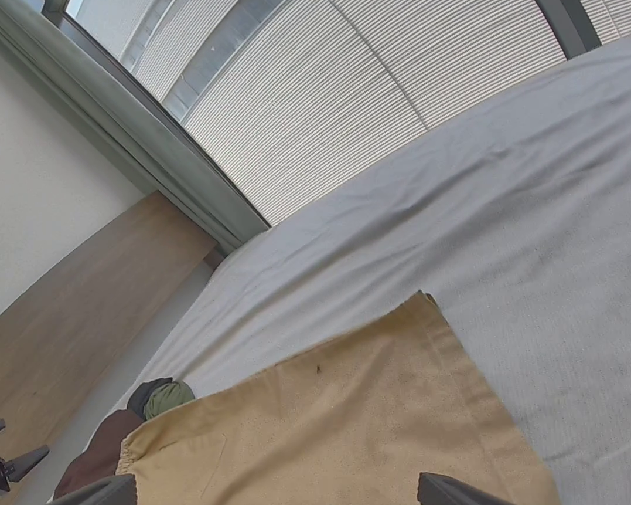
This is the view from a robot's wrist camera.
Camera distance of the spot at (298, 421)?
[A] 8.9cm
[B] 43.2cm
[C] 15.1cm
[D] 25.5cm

[D] 25.5cm

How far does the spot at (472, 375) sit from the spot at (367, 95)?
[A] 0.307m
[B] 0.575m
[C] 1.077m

[C] 1.077m

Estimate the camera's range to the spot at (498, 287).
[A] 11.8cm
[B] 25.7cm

[B] 25.7cm

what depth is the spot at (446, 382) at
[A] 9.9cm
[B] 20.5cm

[B] 20.5cm

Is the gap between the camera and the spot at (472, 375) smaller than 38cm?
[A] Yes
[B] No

[A] Yes

